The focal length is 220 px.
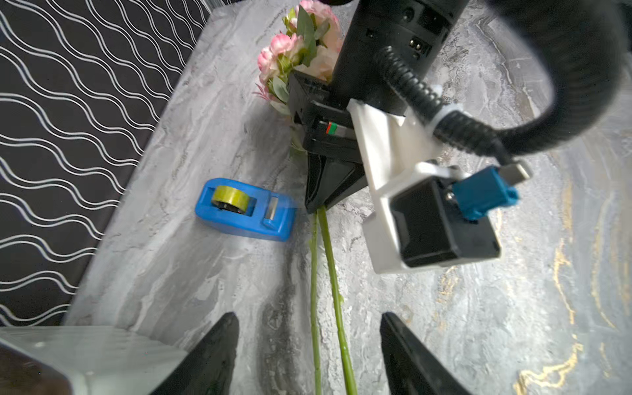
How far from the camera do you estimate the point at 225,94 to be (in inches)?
15.85

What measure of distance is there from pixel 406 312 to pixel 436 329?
27mm

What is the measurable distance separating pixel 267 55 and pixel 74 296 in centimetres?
42.7

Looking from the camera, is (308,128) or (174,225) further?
(174,225)

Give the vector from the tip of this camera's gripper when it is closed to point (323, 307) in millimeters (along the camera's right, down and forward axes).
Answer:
(13, 69, 138)

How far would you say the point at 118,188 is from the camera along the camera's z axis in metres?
0.391

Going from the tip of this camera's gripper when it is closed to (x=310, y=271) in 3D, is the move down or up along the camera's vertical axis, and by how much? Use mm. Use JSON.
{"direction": "down", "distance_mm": 39}

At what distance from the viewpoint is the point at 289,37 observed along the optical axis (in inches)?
8.60

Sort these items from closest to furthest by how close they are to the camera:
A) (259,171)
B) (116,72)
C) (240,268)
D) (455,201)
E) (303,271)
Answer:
(455,201), (303,271), (240,268), (259,171), (116,72)

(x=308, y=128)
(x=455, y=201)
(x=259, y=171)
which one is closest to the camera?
(x=455, y=201)

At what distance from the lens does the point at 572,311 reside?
182 mm

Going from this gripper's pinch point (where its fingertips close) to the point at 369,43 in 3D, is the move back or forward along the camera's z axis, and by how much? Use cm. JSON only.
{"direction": "forward", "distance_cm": 2.9}

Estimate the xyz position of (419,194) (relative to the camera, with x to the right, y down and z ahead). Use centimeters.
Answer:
(4.5, 0.3, 9.2)

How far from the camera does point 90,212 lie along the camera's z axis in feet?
1.177

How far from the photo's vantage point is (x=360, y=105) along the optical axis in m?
0.125

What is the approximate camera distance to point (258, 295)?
255 millimetres

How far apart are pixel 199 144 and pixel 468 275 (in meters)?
0.402

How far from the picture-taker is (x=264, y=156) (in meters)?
0.326

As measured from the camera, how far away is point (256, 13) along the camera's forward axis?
475 millimetres

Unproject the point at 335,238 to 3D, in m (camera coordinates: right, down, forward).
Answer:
(0.028, 0.056, 0.256)

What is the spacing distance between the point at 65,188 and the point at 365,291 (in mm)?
448

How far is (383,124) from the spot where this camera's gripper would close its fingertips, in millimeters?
96

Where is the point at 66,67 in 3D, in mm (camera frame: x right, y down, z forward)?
(-361, -164, 325)

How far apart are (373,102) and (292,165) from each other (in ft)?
0.603

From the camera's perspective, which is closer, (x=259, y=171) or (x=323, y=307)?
(x=323, y=307)

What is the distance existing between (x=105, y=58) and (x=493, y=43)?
23.24 inches
